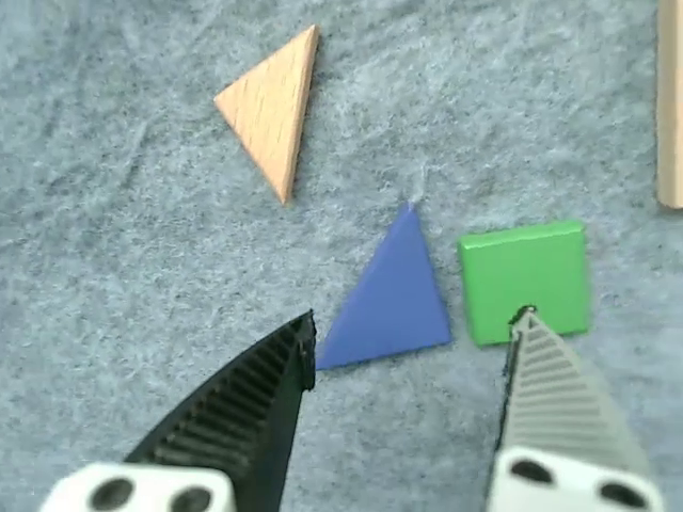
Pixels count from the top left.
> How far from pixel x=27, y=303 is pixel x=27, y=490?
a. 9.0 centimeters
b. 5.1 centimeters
a
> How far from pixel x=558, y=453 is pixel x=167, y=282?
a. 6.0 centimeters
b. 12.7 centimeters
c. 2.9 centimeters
b
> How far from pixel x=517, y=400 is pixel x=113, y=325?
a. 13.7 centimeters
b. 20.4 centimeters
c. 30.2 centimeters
a
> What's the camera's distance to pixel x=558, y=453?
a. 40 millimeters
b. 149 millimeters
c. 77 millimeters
c
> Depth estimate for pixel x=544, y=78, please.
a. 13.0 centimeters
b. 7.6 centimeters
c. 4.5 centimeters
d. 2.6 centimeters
a
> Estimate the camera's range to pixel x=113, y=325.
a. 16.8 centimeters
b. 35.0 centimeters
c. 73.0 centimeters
a
